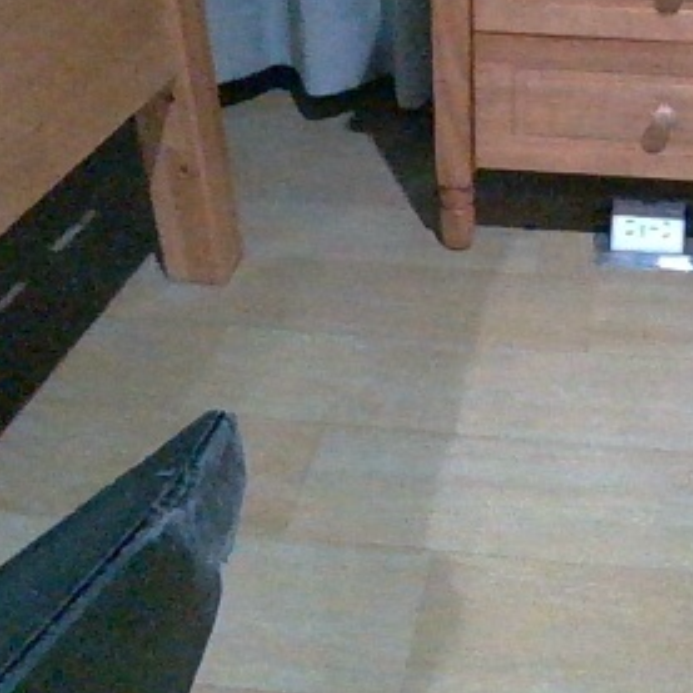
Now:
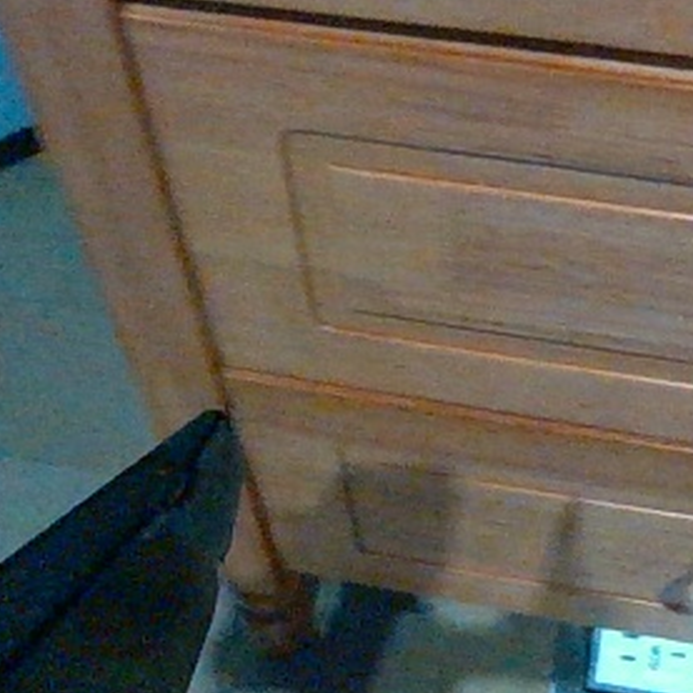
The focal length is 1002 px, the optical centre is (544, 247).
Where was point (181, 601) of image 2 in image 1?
on the gripper
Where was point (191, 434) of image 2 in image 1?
on the gripper
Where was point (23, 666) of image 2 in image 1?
on the gripper
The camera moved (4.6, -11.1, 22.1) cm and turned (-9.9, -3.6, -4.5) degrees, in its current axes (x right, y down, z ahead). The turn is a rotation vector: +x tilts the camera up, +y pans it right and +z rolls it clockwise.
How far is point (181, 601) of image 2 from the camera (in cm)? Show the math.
In image 1: it moves with the camera, so can't triangulate
Estimated depth ≈ 8.8 cm
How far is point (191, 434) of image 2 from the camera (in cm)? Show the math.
In image 1: it moves with the camera, so can't triangulate
Estimated depth ≈ 9.4 cm
